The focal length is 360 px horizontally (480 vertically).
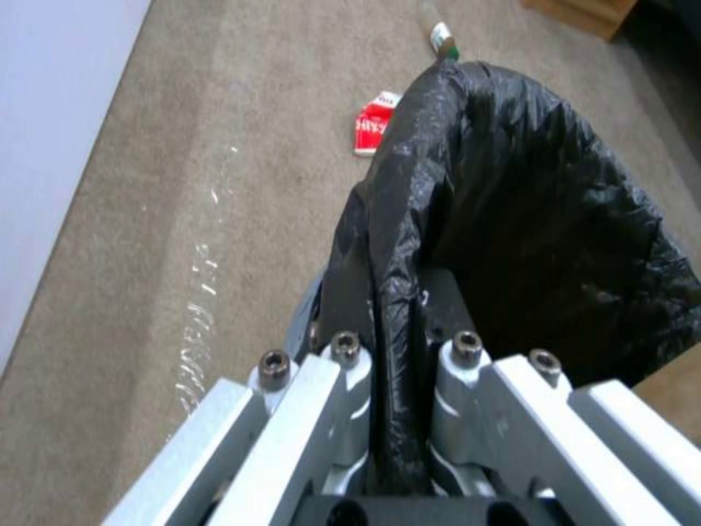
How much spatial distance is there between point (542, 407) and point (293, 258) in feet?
1.795

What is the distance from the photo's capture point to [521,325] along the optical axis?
0.764ft

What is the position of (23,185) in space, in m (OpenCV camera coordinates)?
(-0.384, -0.069, 0.416)

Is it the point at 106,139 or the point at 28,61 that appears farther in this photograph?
the point at 106,139

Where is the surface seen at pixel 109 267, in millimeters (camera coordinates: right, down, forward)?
(-344, 4, 506)

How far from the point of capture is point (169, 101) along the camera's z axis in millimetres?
655

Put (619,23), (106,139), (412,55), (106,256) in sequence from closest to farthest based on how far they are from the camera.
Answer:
(106,256) < (106,139) < (412,55) < (619,23)

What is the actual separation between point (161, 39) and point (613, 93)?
1.378 m

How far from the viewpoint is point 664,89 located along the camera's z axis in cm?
133.6

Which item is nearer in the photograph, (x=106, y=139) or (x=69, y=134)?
(x=69, y=134)

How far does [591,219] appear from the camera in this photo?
0.194 metres

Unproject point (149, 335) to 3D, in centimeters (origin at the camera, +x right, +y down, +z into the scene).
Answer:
(-27.6, 7.4, 48.7)

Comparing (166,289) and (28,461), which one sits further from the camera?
(166,289)

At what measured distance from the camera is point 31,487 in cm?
39.0

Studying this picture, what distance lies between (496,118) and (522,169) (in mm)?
35

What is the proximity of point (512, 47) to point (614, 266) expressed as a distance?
3.709 ft

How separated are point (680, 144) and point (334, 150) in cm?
124.5

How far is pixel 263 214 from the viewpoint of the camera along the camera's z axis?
2.028ft

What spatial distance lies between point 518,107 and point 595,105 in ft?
4.149

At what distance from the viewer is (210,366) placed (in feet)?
1.622

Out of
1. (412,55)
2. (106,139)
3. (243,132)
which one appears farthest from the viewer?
(412,55)

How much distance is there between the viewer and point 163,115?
0.638 metres

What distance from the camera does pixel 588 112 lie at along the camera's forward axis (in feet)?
3.636
